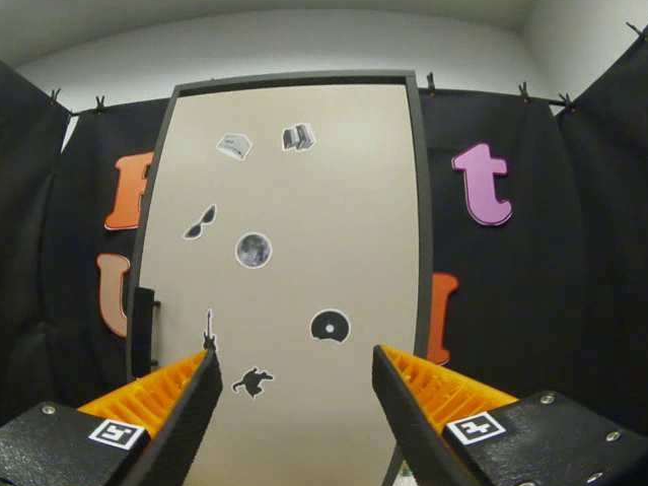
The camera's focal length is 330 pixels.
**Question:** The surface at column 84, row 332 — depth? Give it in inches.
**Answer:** 27.0 inches

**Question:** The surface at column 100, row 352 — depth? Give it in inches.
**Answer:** 26.9 inches

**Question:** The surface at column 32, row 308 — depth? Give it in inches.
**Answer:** 25.6 inches

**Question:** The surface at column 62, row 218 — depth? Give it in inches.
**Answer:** 29.3 inches

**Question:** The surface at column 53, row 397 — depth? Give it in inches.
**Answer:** 23.7 inches

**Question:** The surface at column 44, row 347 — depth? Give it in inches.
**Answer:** 24.8 inches

